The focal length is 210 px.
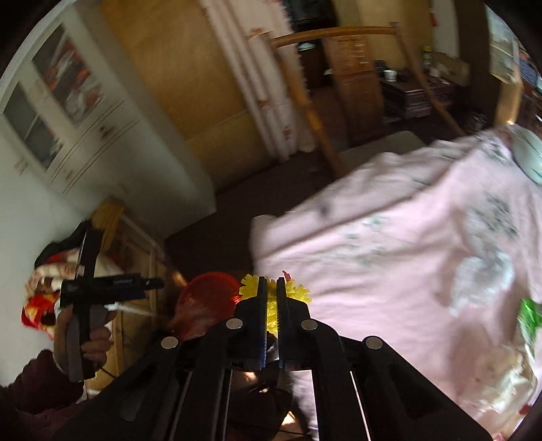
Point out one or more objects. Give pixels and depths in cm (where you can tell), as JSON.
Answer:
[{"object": "red basket", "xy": [206, 294], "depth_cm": 56.8}, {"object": "pink-clothed table", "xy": [407, 254], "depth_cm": 21.8}, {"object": "frilly yellow scrap", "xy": [298, 292], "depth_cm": 12.4}, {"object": "green wrapper", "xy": [528, 314]}]

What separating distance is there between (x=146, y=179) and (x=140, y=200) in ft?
0.566

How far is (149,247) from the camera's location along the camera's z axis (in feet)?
4.032

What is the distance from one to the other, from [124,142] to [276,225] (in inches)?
41.88

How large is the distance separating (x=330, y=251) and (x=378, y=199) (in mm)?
101

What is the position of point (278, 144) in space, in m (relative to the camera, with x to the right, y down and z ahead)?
(0.051, -0.704, 1.590)

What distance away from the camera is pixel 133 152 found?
0.897m

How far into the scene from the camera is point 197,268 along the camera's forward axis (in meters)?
1.252

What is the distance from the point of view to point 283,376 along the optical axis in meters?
0.766

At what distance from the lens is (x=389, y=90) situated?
116.3 cm

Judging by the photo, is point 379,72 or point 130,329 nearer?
point 130,329

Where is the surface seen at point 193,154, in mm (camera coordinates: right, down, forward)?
(-599, -584, 1443)

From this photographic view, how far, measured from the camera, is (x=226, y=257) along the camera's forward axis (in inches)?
48.72

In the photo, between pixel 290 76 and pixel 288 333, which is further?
pixel 290 76

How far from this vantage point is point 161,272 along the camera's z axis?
1.253 meters

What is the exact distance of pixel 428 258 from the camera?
0.206m

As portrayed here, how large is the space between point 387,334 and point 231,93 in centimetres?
152.5

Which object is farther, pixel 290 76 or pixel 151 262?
pixel 151 262
